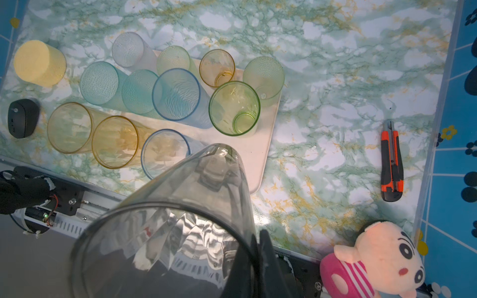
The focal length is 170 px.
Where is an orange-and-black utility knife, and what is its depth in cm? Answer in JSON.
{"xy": [393, 172], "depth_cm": 35.5}
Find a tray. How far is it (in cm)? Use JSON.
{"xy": [250, 146], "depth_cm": 39.6}
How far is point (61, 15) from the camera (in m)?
0.462
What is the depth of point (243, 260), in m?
0.069
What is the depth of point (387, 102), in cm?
38.3
